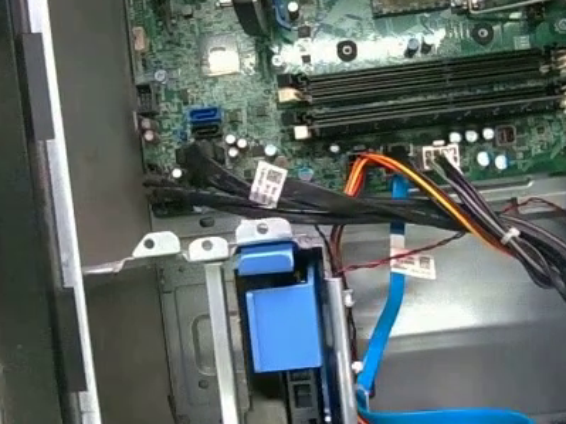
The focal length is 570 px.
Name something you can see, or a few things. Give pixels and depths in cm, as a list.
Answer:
- disk (270, 326): 17.5 cm

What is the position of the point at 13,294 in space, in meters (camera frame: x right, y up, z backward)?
(-0.078, -0.024, -0.164)

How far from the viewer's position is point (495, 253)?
323mm

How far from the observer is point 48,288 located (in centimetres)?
16.5

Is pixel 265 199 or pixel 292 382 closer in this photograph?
pixel 292 382

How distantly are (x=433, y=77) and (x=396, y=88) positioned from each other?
0.021 metres

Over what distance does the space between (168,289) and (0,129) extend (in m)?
0.181

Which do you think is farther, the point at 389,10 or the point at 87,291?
the point at 389,10

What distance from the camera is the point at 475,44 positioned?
0.311 meters

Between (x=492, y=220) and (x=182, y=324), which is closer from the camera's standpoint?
(x=492, y=220)

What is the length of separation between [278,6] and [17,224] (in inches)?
7.94

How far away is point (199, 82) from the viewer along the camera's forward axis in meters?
0.321

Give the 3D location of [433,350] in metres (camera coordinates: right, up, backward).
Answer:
(0.089, -0.082, -0.325)

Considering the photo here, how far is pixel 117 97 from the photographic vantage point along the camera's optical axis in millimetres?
286

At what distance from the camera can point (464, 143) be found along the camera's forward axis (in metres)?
0.308

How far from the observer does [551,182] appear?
1.017ft

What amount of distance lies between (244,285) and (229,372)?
29mm

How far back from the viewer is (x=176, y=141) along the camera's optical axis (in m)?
0.320
